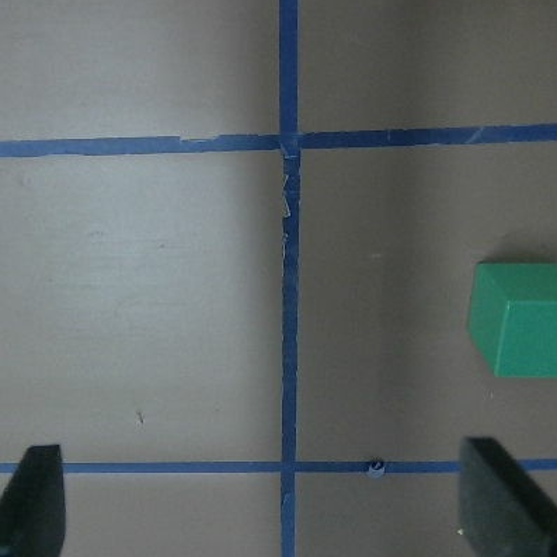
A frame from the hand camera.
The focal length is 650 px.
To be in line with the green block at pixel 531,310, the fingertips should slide 16.2 centimeters to the right.
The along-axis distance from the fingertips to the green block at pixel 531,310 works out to 19.3 centimeters.
